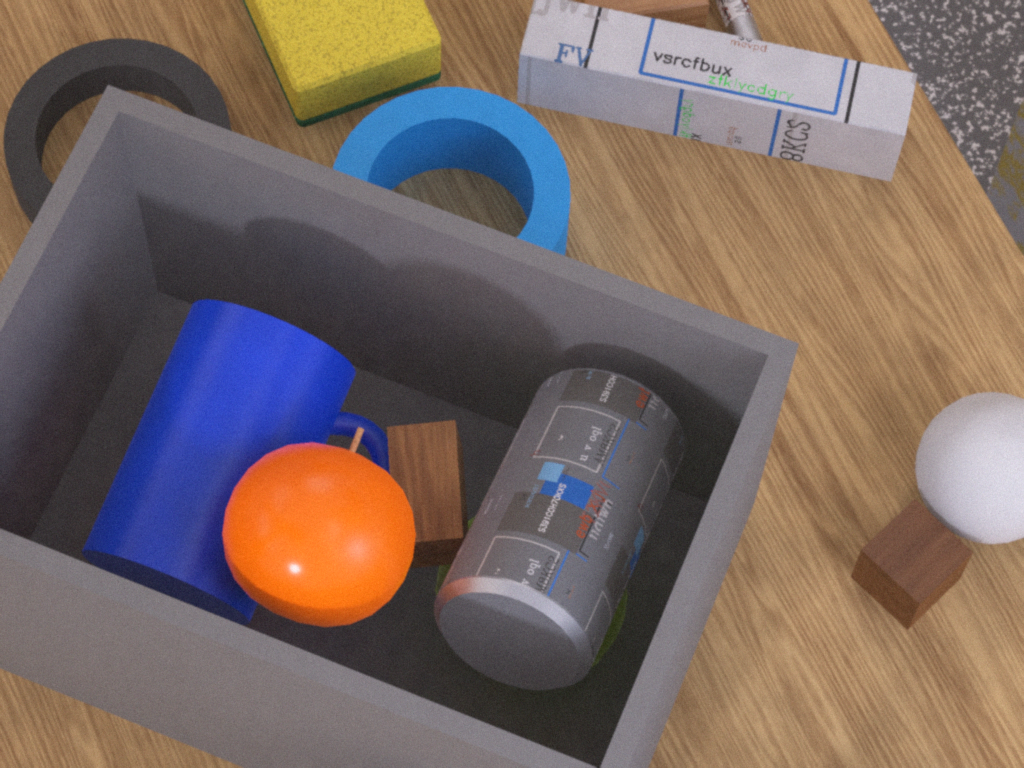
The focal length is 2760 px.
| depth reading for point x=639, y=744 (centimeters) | 104 |
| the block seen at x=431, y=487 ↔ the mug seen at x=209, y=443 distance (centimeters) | 9 |
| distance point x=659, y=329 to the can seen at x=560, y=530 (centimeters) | 9 |
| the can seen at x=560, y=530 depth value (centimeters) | 107 |
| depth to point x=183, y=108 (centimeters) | 131 |
